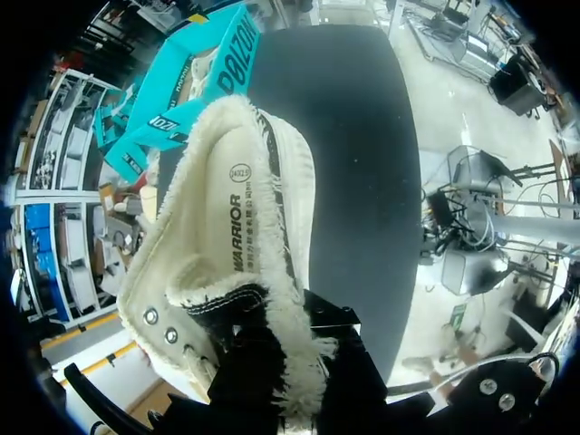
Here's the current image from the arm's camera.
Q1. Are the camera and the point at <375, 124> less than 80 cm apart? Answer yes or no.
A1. yes

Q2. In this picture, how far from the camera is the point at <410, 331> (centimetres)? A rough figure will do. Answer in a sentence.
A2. The point at <410, 331> sits about 101 cm away.

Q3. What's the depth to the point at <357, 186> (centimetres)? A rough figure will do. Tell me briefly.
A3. Estimated at 35 cm.

